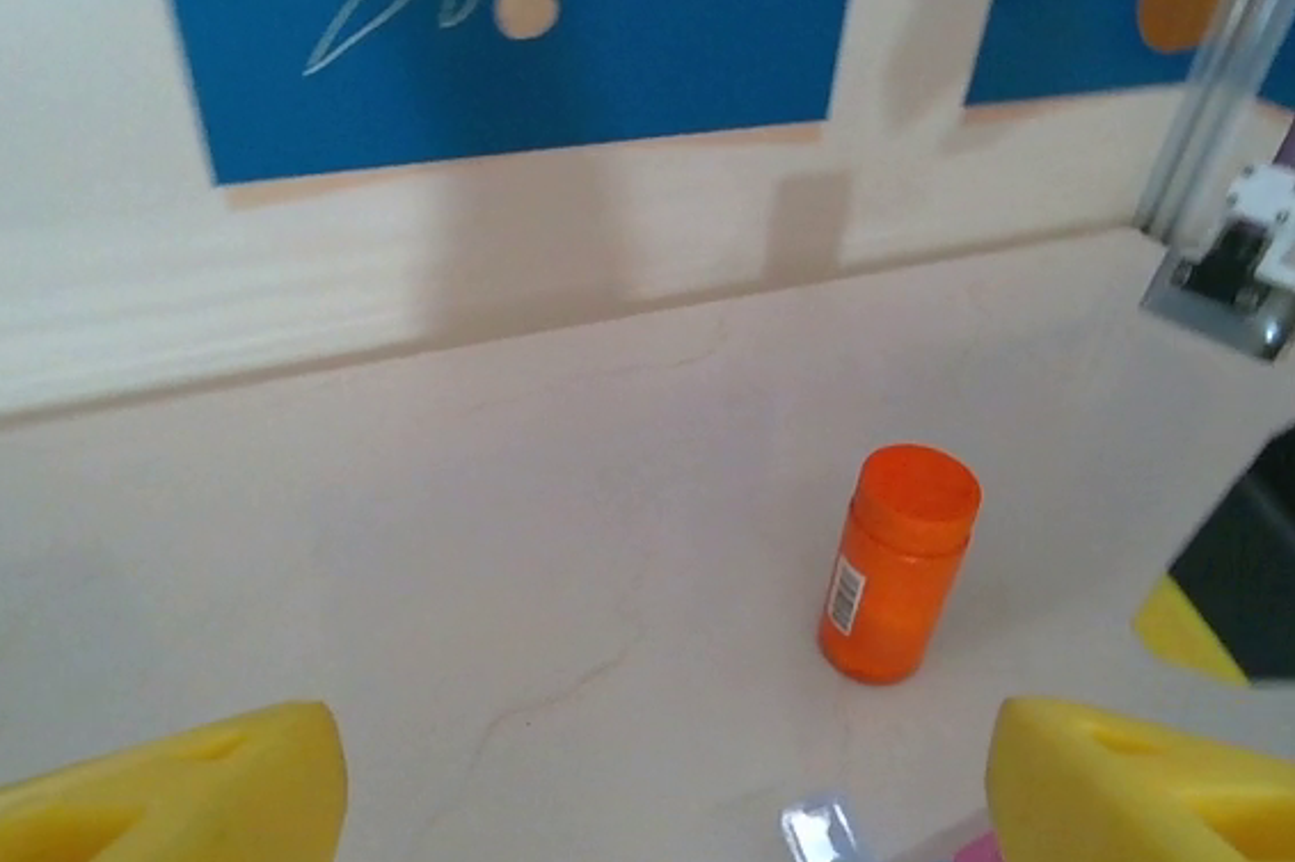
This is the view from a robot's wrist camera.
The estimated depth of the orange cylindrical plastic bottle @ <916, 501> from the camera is 36.9 centimetres.
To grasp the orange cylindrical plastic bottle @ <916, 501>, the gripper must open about 4.9 centimetres.
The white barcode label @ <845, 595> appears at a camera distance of 40.5 centimetres.
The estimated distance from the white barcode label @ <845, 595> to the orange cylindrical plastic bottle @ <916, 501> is 6.3 centimetres.
